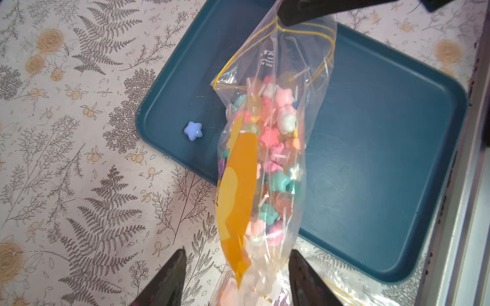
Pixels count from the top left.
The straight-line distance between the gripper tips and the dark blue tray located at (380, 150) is 0.231m.
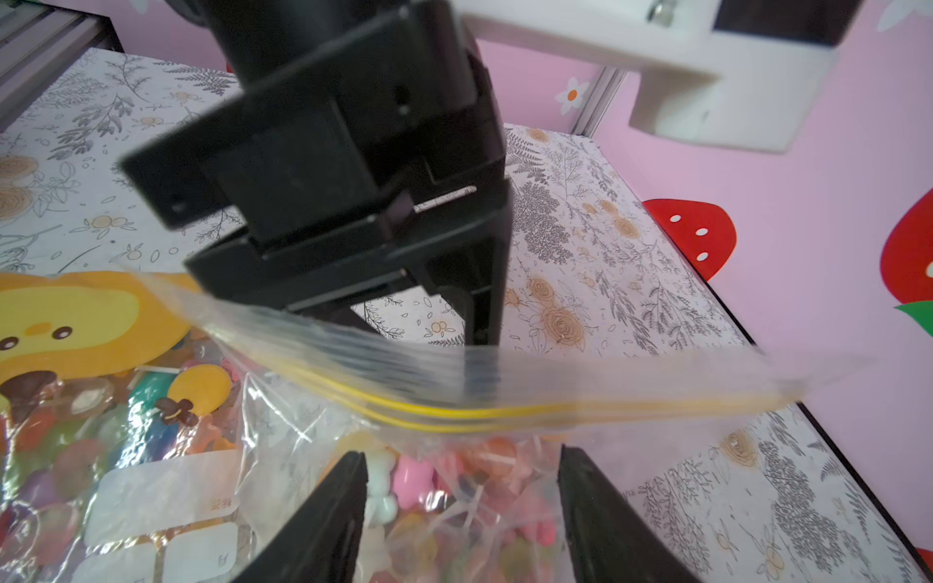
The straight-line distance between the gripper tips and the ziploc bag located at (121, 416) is 0.191m.
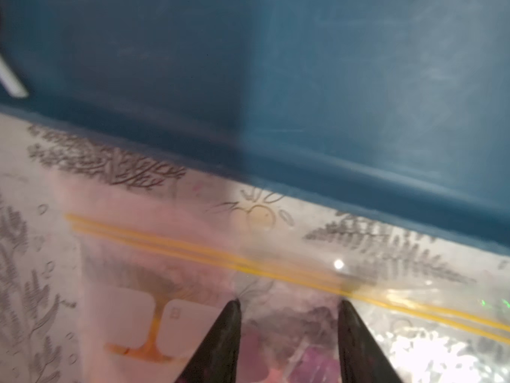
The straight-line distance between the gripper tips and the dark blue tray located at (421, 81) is 0.085m.
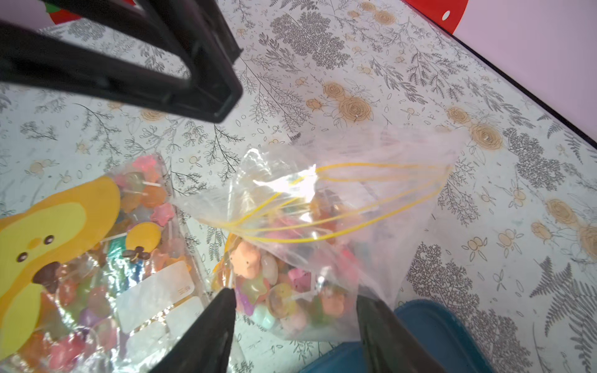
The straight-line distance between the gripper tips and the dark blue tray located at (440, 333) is 0.164m.
